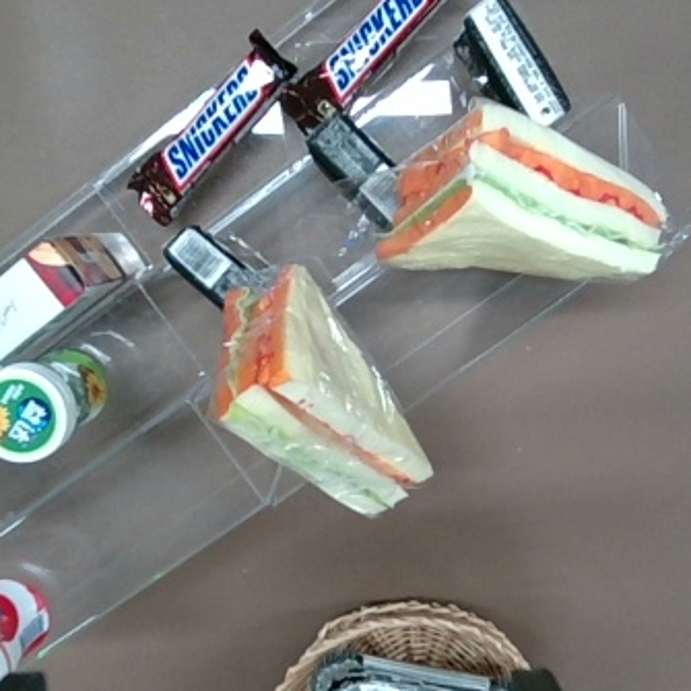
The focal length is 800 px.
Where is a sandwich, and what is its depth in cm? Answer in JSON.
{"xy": [500, 196], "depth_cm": 34.2}
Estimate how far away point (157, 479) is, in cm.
61.8
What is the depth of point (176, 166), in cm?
53.5
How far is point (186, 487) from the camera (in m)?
0.62
